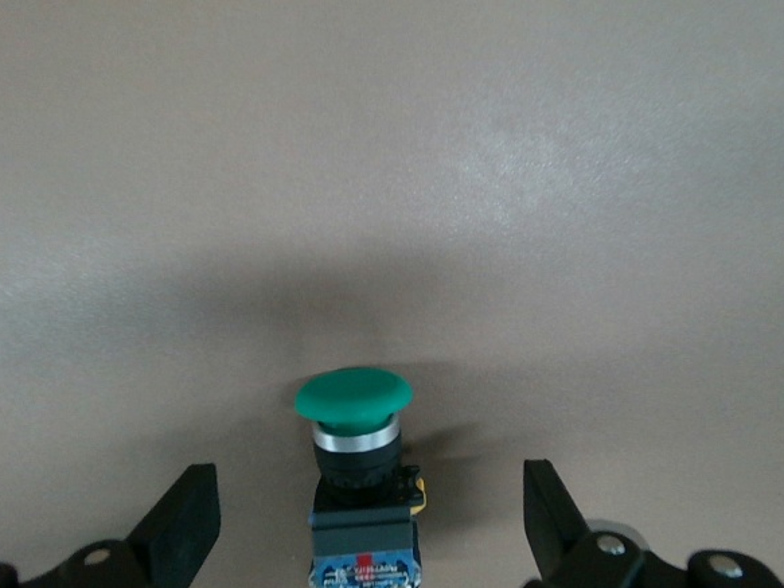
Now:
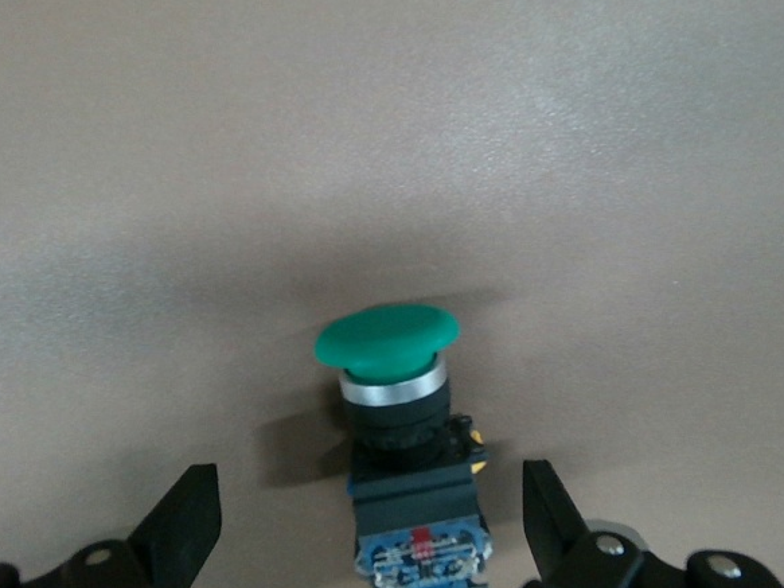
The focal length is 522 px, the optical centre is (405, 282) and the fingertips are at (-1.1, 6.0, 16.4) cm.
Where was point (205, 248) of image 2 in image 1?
[205, 283]
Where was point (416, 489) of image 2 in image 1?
[364, 523]
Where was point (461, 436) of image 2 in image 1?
[408, 482]
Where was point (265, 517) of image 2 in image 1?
[241, 532]
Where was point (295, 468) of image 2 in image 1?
[269, 494]
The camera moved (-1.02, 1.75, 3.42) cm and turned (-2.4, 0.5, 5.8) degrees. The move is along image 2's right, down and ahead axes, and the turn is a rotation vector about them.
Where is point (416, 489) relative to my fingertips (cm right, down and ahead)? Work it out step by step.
In image 1: (364, 523)
Lens distortion: small
Without the rotation = (364, 523) rotated by (2.4, -0.5, -5.8) degrees = (383, 500)
Parallax in x = 383 - 416 = -33 px
Pixels from centre = 383 - 405 = -22 px
Depth = (focal length × move right - pixels from centre × move ahead) / parallax = (522 × (-1.02) - (-22) × 3.42) / (-33) = (-532.44 - (-75.24)) / (-33) = -457.2 / (-33) = 13.9 cm
Right of the camera = (x - centre x) × depth / focal length = (416 - 405) × 13.9 / 522 = 0.3 cm
Down from the camera = (y - centre y) × depth / focal length = (489 - 282) × 13.9 / 522 = 5.5 cm
Offset = (right, down, depth) - fingertips = (0.3, 5.5, 13.9) - (-1.1, 6.0, 16.4) = (1.4, -0.5, -2.5) cm
Would the fingertips close on that exact spot? maybe
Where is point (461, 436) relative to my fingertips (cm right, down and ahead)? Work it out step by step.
In image 1: (408, 482)
Lens distortion: small
Without the rotation = (408, 482) rotated by (2.4, -0.5, -5.8) degrees = (422, 456)
Parallax in x = 422 - 461 = -39 px
Pixels from centre = 422 - 405 = 17 px
Depth = (focal length × move right - pixels from centre × move ahead) / parallax = (522 × (-1.02) - 17 × 3.42) / (-39) = (-532.44 - 58.14) / (-39) = -590.58 / (-39) = 15.1 cm
Right of the camera = (x - centre x) × depth / focal length = (461 - 405) × 15.1 / 522 = 1.6 cm
Down from the camera = (y - centre y) × depth / focal length = (436 - 282) × 15.1 / 522 = 4.5 cm
Offset = (right, down, depth) - fingertips = (1.6, 4.5, 15.1) - (-1.1, 6.0, 16.4) = (2.7, -1.5, -1.3) cm
Would the fingertips close on that exact spot? maybe
